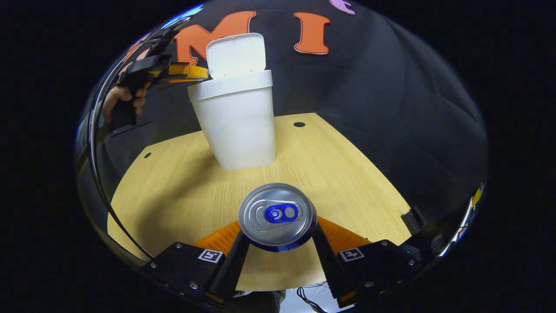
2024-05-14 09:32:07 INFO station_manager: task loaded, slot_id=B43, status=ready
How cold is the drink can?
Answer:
The photo can't show the can's temperature, so I can't tell.
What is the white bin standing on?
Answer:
The wooden table
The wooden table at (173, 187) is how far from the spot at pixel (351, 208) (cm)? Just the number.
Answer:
49.6
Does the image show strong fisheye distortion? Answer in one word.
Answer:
Yes
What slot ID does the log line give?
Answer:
The log line gives the slot ID as B43.
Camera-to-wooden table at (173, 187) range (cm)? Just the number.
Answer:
33.3
